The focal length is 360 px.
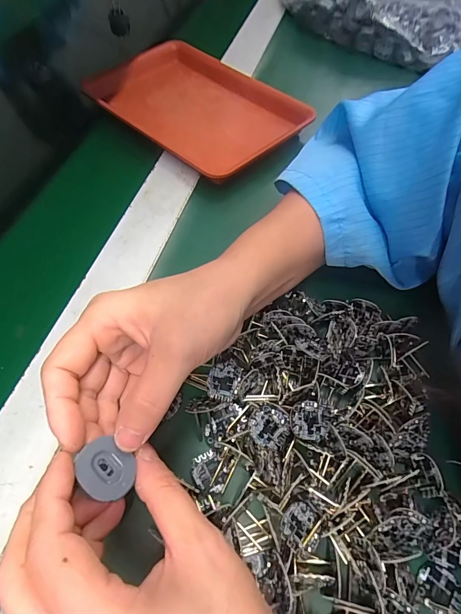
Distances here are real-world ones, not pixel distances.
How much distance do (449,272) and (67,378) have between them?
23.9 centimetres

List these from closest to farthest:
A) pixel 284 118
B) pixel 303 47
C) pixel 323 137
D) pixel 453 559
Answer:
1. pixel 453 559
2. pixel 323 137
3. pixel 284 118
4. pixel 303 47

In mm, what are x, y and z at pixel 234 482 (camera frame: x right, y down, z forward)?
(2, 109, 223)

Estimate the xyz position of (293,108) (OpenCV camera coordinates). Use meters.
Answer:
(0.069, -0.218, 0.395)

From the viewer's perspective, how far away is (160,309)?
0.588 ft

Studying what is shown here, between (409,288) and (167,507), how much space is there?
24.7 cm

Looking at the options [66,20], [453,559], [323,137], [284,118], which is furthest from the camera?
[66,20]

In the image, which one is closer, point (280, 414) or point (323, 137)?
point (280, 414)

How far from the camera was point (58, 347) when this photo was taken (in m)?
0.172

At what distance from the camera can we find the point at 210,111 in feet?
1.355

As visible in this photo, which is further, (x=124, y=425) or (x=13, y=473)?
(x=13, y=473)

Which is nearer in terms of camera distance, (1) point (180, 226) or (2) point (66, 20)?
(1) point (180, 226)

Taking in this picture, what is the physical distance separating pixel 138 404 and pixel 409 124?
23.6cm

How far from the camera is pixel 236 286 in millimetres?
199

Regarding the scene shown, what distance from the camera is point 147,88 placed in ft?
1.431

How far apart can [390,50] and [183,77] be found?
0.944ft

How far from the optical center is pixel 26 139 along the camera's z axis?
128.3 centimetres

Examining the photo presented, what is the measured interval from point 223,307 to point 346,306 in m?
0.114

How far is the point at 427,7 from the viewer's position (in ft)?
1.556

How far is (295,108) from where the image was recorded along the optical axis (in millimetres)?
394

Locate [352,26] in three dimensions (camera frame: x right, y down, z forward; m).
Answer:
(0.168, -0.388, 0.498)

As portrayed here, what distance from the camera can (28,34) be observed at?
1050mm

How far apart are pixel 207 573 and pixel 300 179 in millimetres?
240
